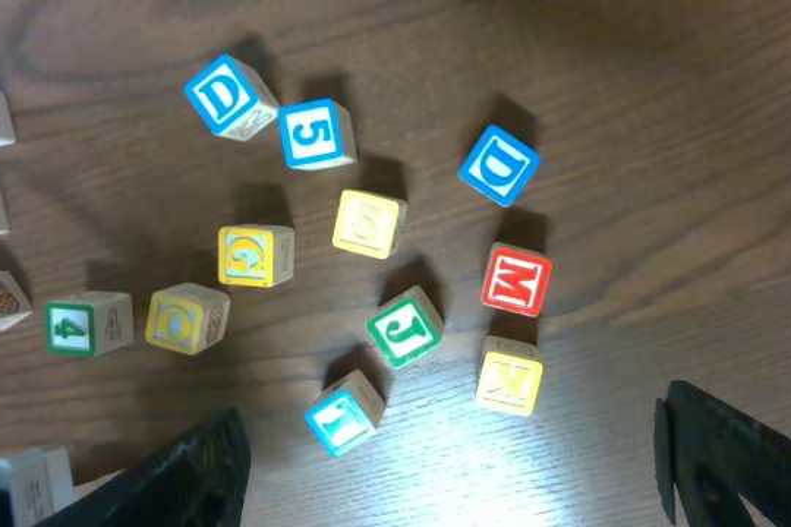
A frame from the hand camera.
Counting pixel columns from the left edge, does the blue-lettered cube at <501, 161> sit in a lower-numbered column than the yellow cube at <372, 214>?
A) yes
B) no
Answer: B
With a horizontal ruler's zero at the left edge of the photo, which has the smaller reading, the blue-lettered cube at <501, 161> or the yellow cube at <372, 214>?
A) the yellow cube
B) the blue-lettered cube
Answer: A
